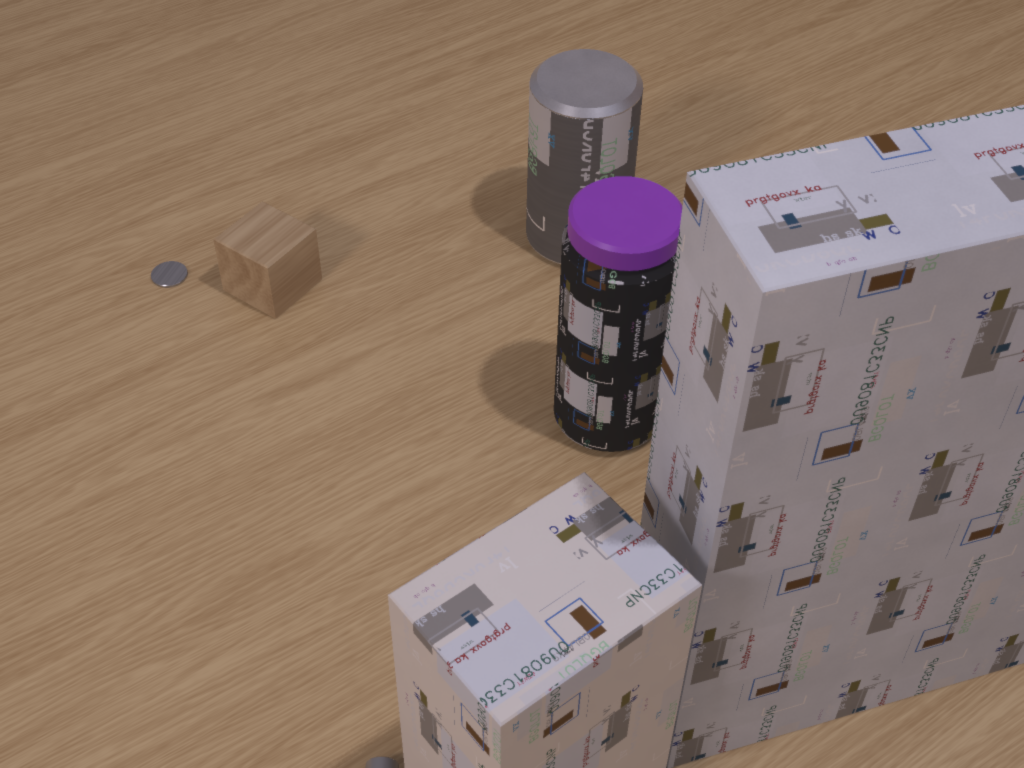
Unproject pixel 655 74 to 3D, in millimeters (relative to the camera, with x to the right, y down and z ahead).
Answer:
(105, -226, 1014)

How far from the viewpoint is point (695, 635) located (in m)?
0.560

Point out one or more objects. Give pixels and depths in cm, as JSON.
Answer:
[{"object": "jar", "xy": [614, 310], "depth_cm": 68.5}, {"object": "coin", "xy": [169, 274], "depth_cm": 86.3}]

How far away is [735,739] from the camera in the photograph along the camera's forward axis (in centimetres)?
64.4

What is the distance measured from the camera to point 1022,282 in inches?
17.91

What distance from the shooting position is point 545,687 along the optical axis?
0.476m

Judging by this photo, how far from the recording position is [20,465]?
2.500ft

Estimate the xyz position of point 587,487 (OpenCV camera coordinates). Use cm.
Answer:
(2.9, 4.0, 53.5)

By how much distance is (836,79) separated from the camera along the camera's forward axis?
1.012 meters

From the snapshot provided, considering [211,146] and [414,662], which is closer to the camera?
[414,662]

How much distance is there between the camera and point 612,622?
49.4 cm

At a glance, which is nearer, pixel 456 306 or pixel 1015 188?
pixel 1015 188

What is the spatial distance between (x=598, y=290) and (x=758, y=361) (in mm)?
243

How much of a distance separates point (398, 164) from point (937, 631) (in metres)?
0.489

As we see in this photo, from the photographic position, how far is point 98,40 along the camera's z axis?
1035 mm

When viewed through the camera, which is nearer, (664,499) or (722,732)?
(664,499)

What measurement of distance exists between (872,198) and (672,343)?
95mm

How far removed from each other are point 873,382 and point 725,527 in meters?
0.079
